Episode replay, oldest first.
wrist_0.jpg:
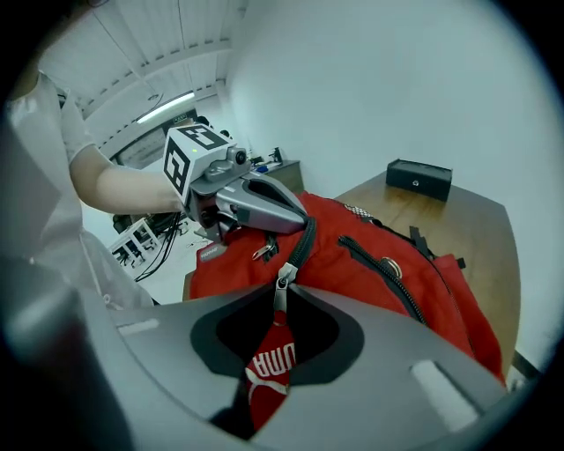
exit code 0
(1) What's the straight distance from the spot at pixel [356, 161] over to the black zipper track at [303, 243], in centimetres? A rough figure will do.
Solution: Roughly 86 cm.
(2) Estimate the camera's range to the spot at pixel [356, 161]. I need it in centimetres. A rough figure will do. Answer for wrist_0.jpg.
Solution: Roughly 75 cm.
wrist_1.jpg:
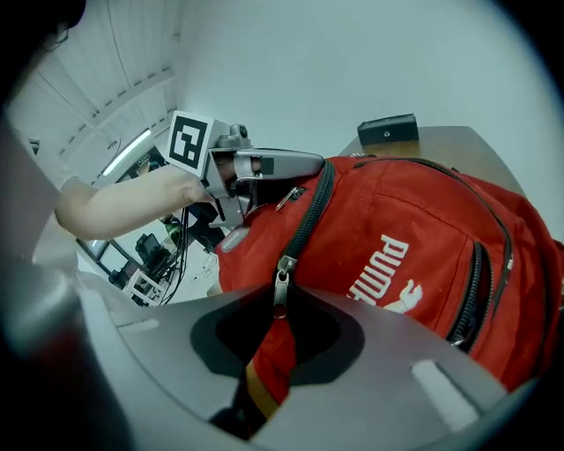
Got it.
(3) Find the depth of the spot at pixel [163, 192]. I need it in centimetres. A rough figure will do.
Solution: It's roughly 14 cm from the lens.
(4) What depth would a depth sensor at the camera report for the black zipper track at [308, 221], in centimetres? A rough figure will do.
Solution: Roughly 12 cm from the viewpoint.
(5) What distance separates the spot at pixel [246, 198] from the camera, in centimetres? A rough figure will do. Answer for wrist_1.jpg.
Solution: 18 cm from the camera.
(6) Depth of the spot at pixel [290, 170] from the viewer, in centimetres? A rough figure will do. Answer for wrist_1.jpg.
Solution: Maybe 15 cm.
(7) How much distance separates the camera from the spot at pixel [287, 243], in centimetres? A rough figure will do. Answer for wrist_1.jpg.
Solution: It's 13 cm away.
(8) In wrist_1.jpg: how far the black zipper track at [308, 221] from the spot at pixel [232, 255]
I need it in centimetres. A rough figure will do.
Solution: ~13 cm
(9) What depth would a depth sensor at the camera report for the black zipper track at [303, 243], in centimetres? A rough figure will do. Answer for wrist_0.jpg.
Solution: Maybe 13 cm.
